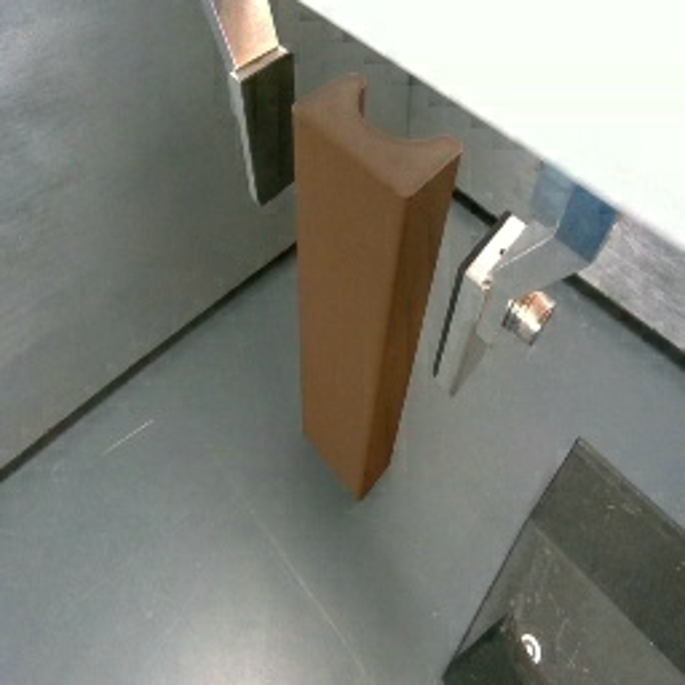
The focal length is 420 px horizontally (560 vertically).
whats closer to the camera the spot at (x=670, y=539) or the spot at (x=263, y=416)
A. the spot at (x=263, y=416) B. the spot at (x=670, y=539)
B
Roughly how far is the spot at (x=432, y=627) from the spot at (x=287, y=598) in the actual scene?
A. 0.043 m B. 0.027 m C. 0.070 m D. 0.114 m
C
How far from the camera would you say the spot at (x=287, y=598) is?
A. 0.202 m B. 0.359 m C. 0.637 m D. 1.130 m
A
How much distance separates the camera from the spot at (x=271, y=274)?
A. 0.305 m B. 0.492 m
A
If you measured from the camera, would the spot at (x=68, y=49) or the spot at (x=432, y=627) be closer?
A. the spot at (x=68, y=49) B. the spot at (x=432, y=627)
B
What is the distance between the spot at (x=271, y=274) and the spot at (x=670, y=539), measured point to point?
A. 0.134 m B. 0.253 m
B
